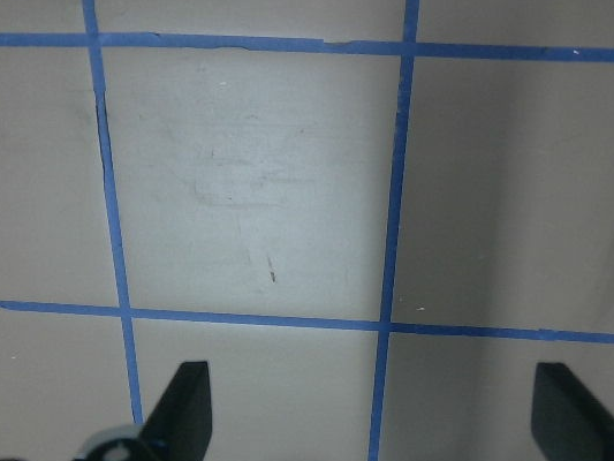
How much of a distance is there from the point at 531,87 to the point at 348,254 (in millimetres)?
195

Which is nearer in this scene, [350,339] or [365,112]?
[365,112]

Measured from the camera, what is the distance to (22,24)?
42.4 centimetres

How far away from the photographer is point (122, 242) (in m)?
0.48

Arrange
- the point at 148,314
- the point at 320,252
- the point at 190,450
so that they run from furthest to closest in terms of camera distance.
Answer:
the point at 148,314 → the point at 320,252 → the point at 190,450

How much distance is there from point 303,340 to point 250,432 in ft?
0.40

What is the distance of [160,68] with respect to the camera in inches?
16.73

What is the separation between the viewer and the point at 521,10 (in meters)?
0.39

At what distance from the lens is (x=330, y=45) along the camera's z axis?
0.41m

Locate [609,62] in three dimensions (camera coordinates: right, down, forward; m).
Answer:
(0.223, -0.124, 0.390)

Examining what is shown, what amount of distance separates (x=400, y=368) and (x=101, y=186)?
0.31m

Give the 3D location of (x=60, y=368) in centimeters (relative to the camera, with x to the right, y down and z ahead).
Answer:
(-24.0, 13.4, 53.2)

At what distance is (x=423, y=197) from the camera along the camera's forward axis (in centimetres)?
43.8

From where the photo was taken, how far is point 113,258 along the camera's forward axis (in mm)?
485

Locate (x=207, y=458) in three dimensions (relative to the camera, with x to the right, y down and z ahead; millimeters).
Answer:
(-102, 234, 552)

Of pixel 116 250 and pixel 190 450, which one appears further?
pixel 116 250

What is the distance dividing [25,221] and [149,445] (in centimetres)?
43.9

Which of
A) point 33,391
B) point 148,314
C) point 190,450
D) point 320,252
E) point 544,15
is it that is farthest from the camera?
point 33,391

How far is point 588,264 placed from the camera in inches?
17.48

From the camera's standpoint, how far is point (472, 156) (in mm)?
423

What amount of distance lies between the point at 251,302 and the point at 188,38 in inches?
8.86

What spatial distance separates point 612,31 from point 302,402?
0.41m

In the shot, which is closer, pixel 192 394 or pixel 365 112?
pixel 192 394
